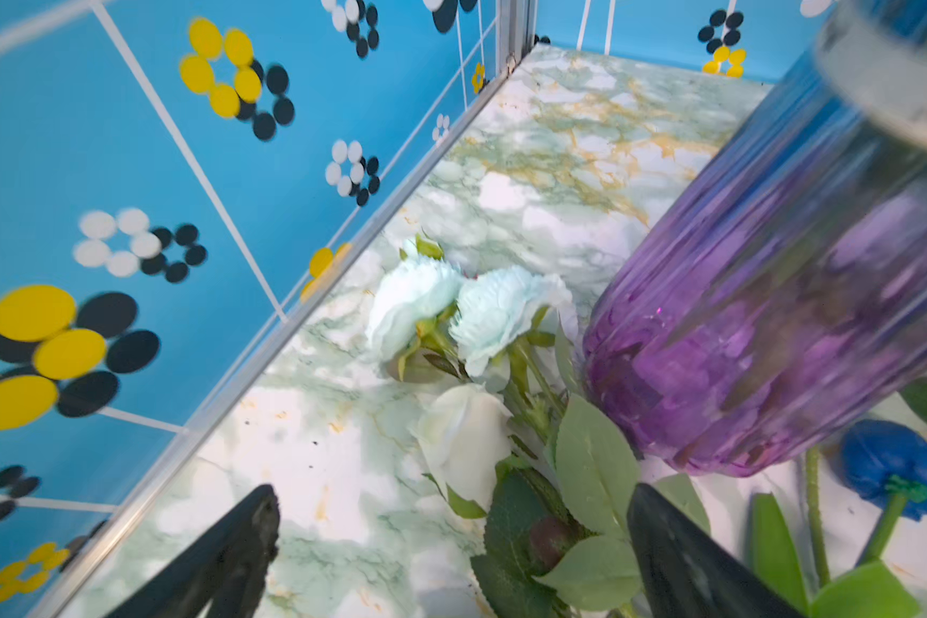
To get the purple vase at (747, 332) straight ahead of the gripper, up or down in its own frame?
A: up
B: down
A
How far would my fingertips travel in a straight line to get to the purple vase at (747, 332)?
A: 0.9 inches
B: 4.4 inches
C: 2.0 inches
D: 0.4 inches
B
